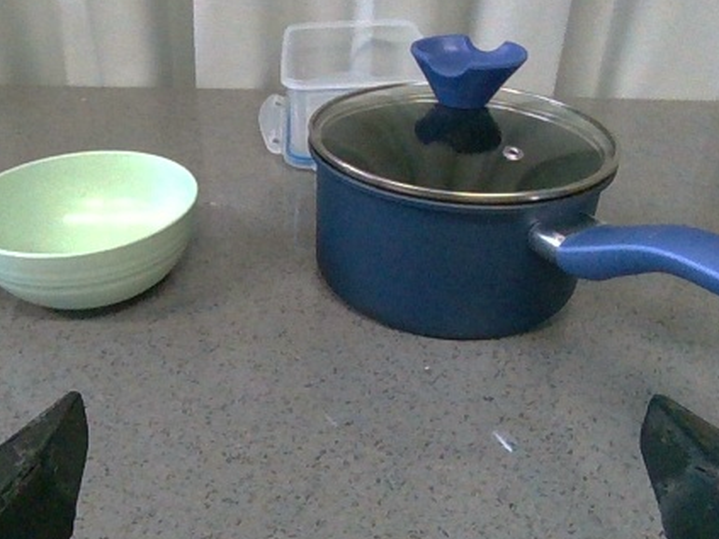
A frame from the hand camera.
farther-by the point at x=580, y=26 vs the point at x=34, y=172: 31.5 cm.
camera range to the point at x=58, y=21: 69.3 cm.
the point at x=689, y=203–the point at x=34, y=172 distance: 46.9 cm.
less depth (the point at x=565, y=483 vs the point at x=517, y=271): The point at x=565, y=483.
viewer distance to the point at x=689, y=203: 53.4 cm.
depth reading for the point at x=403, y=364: 34.6 cm.
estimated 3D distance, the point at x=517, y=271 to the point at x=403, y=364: 7.3 cm.
